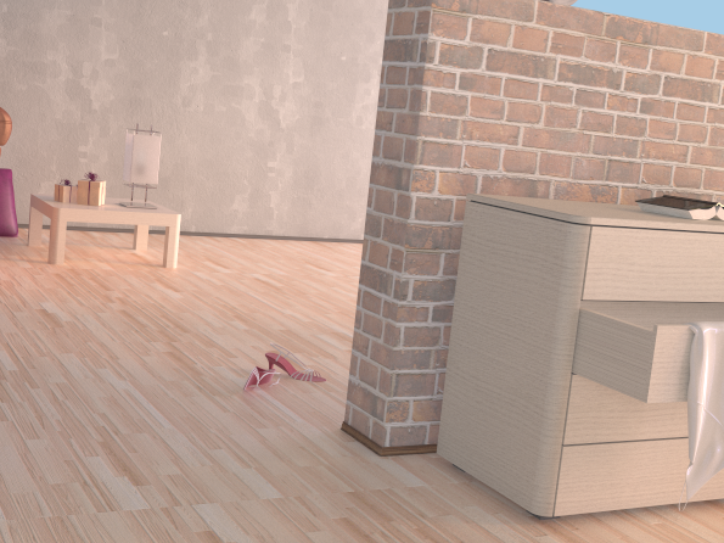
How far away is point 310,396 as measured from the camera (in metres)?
2.90

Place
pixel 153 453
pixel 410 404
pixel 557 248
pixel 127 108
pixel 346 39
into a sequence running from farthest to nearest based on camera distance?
pixel 346 39 → pixel 127 108 → pixel 410 404 → pixel 153 453 → pixel 557 248

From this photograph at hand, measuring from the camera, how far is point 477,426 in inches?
90.4

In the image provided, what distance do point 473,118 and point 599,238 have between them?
50cm

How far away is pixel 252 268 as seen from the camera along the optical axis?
198 inches

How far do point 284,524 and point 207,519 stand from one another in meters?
0.14

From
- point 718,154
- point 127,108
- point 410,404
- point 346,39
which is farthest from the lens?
point 346,39

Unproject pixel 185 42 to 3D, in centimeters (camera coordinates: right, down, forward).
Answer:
(-94, -123, 579)

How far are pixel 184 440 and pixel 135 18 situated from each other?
373 cm

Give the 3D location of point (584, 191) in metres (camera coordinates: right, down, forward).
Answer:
(0.54, -0.19, 2.58)

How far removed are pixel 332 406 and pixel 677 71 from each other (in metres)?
1.22

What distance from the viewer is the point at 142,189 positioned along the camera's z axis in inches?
229

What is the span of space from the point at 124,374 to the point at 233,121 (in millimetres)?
3251

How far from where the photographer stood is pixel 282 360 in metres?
3.10

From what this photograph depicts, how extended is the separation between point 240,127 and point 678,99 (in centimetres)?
367

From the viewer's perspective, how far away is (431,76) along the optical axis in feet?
7.66

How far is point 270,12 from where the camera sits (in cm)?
597

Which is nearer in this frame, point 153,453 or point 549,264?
point 549,264

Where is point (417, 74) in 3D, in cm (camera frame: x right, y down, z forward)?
(12, -43, 235)

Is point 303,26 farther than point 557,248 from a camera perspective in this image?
Yes

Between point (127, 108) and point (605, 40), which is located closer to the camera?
point (605, 40)

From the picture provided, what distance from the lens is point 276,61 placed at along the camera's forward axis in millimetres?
6037

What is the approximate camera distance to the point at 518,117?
246cm
